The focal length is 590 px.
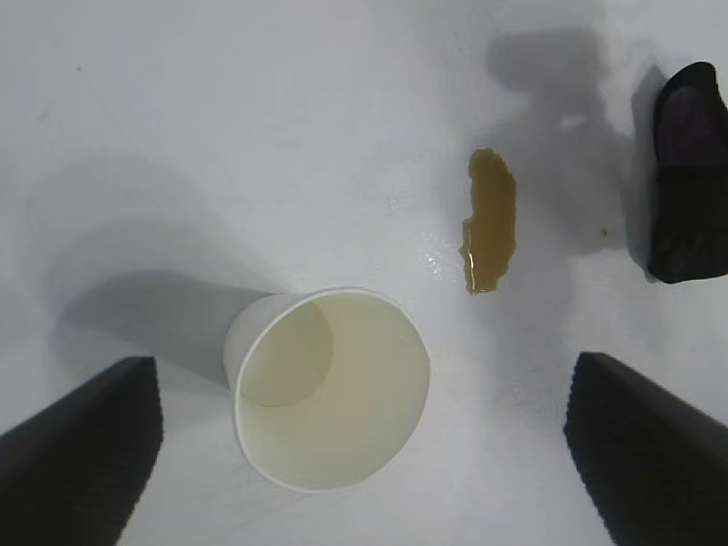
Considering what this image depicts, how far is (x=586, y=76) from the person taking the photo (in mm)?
332

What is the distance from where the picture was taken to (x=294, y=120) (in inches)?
10.32

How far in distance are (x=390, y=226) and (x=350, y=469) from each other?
11.9cm

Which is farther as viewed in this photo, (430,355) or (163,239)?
(430,355)

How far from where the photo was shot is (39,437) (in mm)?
87

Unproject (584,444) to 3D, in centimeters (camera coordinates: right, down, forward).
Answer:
(4.2, 3.7, 11.7)

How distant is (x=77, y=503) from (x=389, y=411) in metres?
0.145

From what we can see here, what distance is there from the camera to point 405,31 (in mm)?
284

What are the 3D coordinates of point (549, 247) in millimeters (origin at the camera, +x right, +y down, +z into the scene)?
(99, -6, 326)

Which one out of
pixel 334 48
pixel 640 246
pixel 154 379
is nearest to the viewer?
pixel 154 379

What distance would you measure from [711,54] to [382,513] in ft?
1.101

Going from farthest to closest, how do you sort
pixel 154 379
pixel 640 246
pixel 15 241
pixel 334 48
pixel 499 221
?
pixel 640 246, pixel 499 221, pixel 334 48, pixel 15 241, pixel 154 379

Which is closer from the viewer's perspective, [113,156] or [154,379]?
[154,379]

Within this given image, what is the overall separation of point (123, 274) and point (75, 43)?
90 mm

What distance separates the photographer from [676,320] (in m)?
0.369

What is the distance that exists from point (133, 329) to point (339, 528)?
0.438 feet

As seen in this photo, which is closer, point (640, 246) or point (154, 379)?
point (154, 379)

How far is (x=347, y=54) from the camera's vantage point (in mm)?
272

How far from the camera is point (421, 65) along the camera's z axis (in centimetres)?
28.9

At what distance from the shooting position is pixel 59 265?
0.225 m

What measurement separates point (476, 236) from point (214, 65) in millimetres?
150

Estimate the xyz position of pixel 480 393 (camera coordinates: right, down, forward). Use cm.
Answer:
(5.7, 7.1, 31.0)

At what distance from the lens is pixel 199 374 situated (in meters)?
0.248
